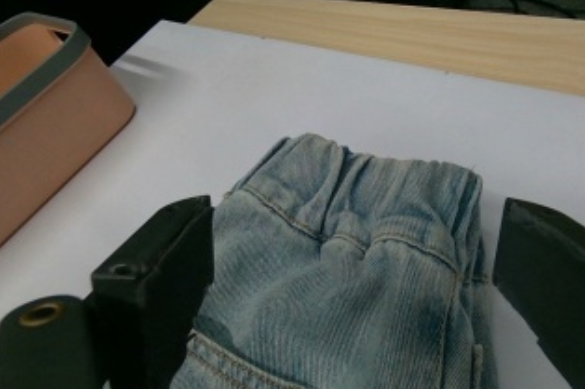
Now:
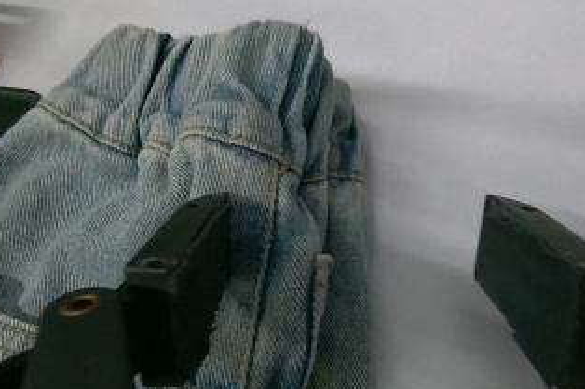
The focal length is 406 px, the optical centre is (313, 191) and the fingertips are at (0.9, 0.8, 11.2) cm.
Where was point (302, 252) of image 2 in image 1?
[465, 341]
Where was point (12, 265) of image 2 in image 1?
[217, 310]
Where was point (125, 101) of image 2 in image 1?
[315, 197]
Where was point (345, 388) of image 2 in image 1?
out of view
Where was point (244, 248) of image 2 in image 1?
[427, 332]
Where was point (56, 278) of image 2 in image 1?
[264, 329]
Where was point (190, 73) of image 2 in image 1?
[375, 186]
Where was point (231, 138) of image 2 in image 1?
[427, 248]
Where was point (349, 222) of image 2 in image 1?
[482, 317]
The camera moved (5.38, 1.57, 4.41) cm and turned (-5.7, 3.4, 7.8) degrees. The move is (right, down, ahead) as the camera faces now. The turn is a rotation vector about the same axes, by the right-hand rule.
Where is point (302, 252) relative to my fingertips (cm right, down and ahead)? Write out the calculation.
Same point in image 1: (465, 341)
Lens distortion: small
Corrected for the turn = (465, 341) rotated by (5.7, -3.4, -7.8) degrees = (450, 275)
Disparity in x = 450 − 302 = 148 px
Pixels from centre = 450 − 313 = 137 px
Depth = (focal length × move right − pixels from centre × move ahead) / disparity = (406 × 5.38 − 137 × 4.41) / 148 = (2184.28 − 604.17) / 148 = 1580.11 / 148 = 10.7 cm
Right of the camera = (x − centre x) × depth / focal length = (302 − 313) × 10.7 / 406 = -0.3 cm
Down from the camera = (y − centre y) × depth / focal length = (252 − 191) × 10.7 / 406 = 1.6 cm
Offset = (right, down, depth) − fingertips = (-0.3, 1.6, 10.7) − (0.9, 0.8, 11.2) = (-1.2, 0.8, -0.5) cm
Between the fingers? yes
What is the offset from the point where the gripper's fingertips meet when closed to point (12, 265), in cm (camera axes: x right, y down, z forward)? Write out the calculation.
Same point in image 1: (217, 310)
Lens distortion: small
Corrected for the turn = (217, 310) rotated by (5.7, -3.4, -7.8) degrees = (208, 282)
Disparity in x = 208 − 12 = 196 px
Pixels from centre = 208 − 313 = -105 px
Depth = (focal length × move right − pixels from centre × move ahead) / disparity = (406 × 5.38 − (-105) × 4.41) / 196 = (2184.28 − (-463.05)) / 196 = 2647.33 / 196 = 13.5 cm
Right of the camera = (x − centre x) × depth / focal length = (12 − 313) × 13.5 / 406 = -10.0 cm
Down from the camera = (y − centre y) × depth / focal length = (265 − 191) × 13.5 / 406 = 2.5 cm
Offset = (right, down, depth) − fingertips = (-10.0, 2.5, 13.5) − (0.9, 0.8, 11.2) = (-10.9, 1.7, 2.3) cm
Between the fingers? no
